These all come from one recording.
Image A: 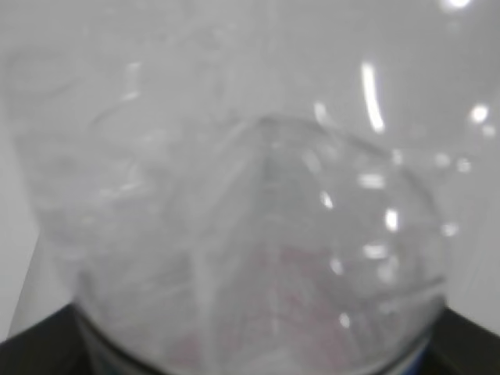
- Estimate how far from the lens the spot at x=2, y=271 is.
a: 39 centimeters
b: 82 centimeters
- a
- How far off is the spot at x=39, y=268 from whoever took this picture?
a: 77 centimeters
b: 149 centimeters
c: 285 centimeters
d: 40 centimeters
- d
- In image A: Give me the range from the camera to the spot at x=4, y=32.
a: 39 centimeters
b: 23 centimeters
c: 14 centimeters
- a
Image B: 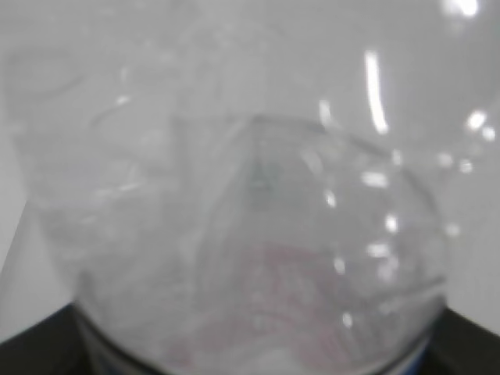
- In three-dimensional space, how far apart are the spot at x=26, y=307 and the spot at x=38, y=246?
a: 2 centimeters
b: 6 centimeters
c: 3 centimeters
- b
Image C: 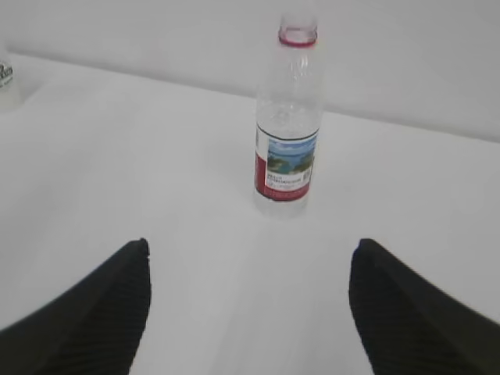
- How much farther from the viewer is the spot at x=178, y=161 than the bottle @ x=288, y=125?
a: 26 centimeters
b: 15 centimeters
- b
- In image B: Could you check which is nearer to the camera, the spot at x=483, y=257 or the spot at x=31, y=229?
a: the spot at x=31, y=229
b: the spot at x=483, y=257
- b
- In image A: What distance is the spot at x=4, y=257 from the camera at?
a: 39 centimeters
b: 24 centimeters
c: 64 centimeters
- a
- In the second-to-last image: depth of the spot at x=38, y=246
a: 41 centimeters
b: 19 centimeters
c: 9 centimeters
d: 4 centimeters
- a
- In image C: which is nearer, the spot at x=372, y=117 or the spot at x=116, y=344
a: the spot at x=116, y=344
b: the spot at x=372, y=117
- a
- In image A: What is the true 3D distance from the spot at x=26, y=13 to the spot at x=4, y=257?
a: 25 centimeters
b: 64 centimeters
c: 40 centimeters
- a
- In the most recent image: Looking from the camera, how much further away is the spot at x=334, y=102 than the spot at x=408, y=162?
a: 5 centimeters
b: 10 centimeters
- b
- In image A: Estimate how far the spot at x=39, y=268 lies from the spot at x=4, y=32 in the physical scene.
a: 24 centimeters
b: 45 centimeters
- a
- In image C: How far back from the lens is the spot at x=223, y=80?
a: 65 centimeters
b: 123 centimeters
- a
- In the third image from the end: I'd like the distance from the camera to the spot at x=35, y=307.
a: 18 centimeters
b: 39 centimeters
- b
